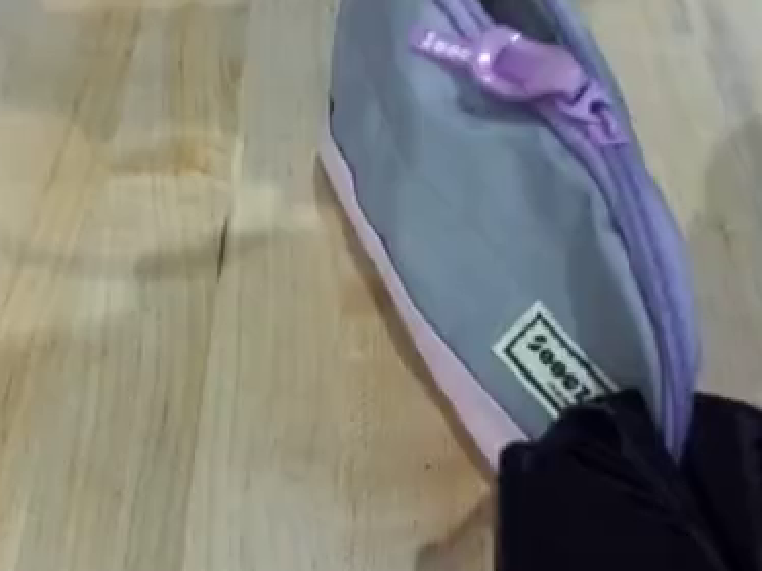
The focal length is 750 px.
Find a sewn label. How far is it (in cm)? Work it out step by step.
Pixel: (549, 363)
Endpoints: (527, 390), (577, 344)
Apparent span = √((577 - 527)² + (390 - 344)²) = 68 px
Physical span ≈ 1.9 cm
Distance from the camera = focal length · physical span / apparent span = 750 · 1.9 / 68 = 21.0 cm
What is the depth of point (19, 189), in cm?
27.9
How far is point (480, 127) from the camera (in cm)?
20.6
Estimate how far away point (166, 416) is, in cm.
24.6
